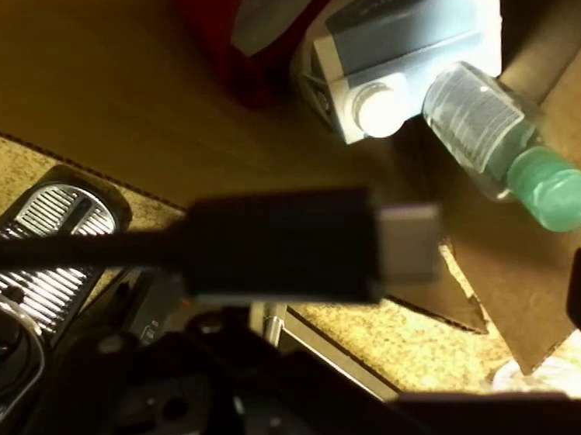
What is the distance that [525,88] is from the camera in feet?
0.861

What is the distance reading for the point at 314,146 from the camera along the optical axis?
31.9 cm

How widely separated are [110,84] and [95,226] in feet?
1.076

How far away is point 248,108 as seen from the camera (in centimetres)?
32.4

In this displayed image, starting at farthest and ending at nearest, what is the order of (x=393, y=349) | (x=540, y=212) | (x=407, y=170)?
1. (x=393, y=349)
2. (x=407, y=170)
3. (x=540, y=212)

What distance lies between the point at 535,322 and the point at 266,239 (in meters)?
0.157

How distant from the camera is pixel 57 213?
21.41 inches

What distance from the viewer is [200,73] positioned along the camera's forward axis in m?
0.330

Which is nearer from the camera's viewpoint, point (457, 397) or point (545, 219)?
point (457, 397)

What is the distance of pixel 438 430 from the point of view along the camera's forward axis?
0.087 metres

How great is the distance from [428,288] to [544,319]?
0.148 feet

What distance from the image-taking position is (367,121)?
280 millimetres

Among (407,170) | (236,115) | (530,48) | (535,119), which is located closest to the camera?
(535,119)

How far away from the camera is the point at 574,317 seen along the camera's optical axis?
15.6cm

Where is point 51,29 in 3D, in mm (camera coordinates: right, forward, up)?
(-115, 279, 91)

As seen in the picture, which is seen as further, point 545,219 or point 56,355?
point 56,355

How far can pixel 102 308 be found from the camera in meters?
0.583

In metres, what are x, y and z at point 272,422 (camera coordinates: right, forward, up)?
(-0.003, 0.093, -0.033)

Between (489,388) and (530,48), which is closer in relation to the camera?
(530,48)

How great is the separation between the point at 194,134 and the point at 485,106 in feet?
0.428

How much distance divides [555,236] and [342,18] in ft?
0.480

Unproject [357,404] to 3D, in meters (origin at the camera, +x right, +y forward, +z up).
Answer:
(0.010, 0.087, -0.029)

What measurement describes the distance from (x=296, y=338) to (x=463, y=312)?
0.409 meters
